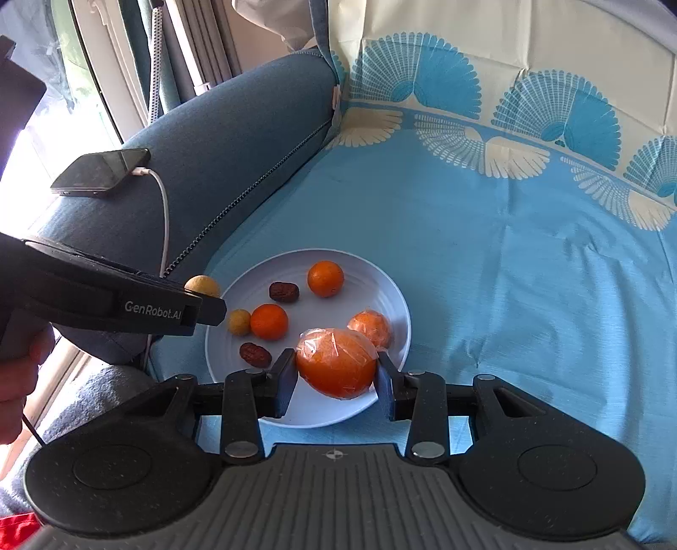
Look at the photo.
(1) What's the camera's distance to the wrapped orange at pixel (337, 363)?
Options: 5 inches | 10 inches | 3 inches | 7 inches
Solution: 5 inches
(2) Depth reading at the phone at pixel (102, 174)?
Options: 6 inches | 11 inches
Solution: 11 inches
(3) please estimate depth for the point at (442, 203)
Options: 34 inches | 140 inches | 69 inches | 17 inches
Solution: 17 inches
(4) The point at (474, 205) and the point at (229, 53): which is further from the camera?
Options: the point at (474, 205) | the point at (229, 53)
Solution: the point at (229, 53)
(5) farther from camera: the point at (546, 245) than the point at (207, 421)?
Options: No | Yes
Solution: Yes
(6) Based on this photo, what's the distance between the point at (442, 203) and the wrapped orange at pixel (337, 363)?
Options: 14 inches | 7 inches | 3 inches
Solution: 14 inches
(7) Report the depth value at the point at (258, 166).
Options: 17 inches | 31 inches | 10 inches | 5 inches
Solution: 17 inches
